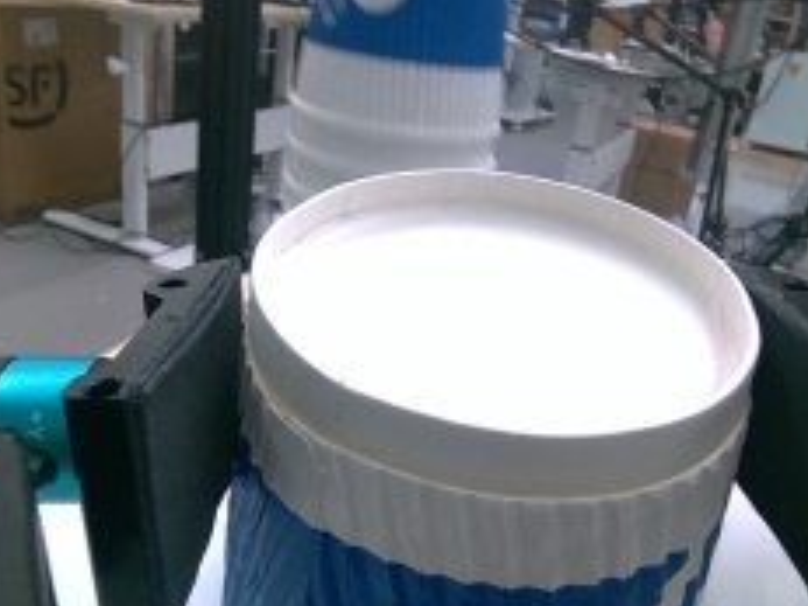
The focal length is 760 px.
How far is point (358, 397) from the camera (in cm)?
7.4
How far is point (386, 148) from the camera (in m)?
0.250
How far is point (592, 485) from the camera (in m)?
0.073
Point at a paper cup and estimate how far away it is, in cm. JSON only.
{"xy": [393, 593], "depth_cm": 7.8}
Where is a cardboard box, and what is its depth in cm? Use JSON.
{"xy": [33, 96], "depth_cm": 228.3}
